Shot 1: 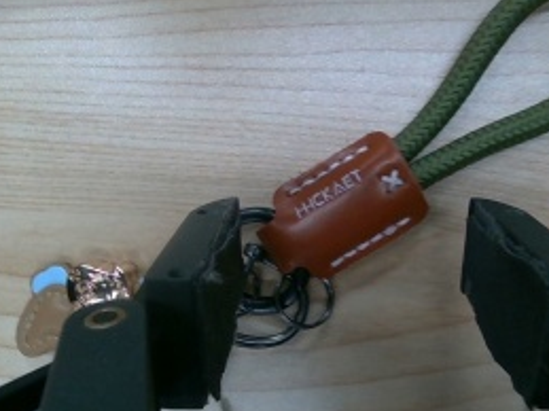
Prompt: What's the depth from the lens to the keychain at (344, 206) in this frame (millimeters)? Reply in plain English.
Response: The keychain at (344, 206) has a depth from the camera of 107 mm.

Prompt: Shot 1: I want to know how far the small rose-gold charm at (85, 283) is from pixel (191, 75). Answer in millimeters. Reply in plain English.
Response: Taking depth into account, the small rose-gold charm at (85, 283) and pixel (191, 75) are 62 mm apart.

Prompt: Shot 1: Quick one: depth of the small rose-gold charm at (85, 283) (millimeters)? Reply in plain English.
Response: In camera coordinates, the small rose-gold charm at (85, 283) has a depth of 128 mm.

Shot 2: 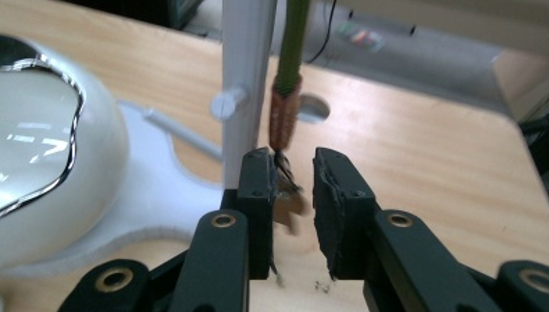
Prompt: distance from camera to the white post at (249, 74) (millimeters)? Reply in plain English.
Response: Judging by eye, the white post at (249, 74) is 124 mm from the camera.

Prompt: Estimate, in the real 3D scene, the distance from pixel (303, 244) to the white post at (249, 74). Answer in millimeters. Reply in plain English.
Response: As the crow flies, pixel (303, 244) to the white post at (249, 74) is 155 mm.

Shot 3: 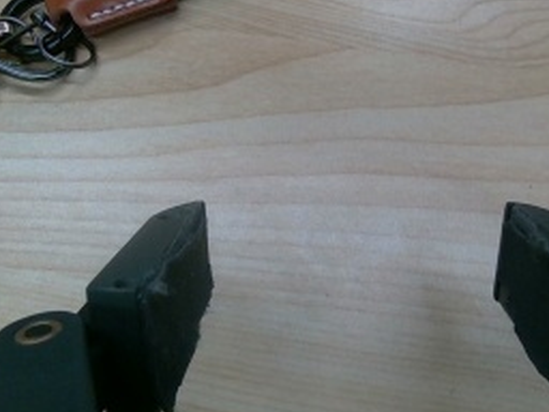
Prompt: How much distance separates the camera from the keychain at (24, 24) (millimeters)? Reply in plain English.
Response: From where the picture was taken, the keychain at (24, 24) is about 155 mm away.

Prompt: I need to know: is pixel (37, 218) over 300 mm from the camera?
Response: No.

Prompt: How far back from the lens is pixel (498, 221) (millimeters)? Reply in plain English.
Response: Looking through the camera, pixel (498, 221) is about 125 mm away.

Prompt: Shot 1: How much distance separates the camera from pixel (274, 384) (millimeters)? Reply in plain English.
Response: Measured from the camera, pixel (274, 384) is 125 mm away.

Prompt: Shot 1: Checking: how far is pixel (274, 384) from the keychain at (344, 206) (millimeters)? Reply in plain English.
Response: In the real scene, pixel (274, 384) and the keychain at (344, 206) are separated by 54 mm, point to point.

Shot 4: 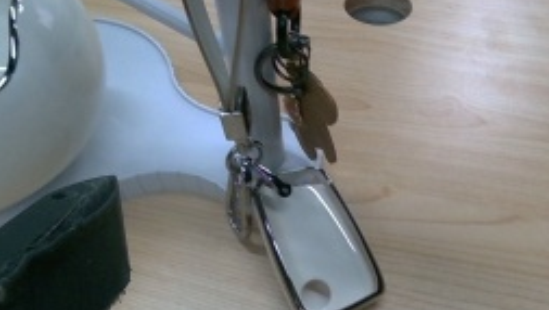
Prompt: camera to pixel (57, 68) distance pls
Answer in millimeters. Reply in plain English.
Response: Pixel (57, 68) is at a depth of 195 mm.

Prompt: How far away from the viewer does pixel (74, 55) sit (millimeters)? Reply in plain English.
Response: The camera is separated from pixel (74, 55) by 205 mm.

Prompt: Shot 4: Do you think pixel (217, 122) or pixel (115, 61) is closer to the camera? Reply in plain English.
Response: Weighing pixel (217, 122) against pixel (115, 61) for camera distance, the nearer is pixel (217, 122).

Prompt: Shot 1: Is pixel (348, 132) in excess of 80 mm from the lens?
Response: Yes.

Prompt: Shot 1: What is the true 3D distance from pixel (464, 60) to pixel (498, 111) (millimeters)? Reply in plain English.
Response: Straight-line distance, pixel (464, 60) to pixel (498, 111): 17 mm.

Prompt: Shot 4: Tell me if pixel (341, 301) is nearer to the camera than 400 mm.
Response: Yes.

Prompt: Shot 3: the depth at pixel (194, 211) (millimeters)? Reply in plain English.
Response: Measured from the camera, pixel (194, 211) is 95 mm away.

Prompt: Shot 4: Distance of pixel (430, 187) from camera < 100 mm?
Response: No.

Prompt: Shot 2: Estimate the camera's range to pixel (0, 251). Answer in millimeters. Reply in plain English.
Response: The z-distance from the camera to pixel (0, 251) is 141 mm.

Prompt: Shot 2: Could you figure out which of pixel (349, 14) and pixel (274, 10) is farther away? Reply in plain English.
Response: When pixel (349, 14) and pixel (274, 10) are compared by camera distance, the farther is pixel (349, 14).

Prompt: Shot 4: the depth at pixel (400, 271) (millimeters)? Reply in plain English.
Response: Pixel (400, 271) has a depth from the camera of 211 mm.

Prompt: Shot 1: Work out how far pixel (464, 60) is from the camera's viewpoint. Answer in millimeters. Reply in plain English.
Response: The photo places pixel (464, 60) at a depth of 104 mm.

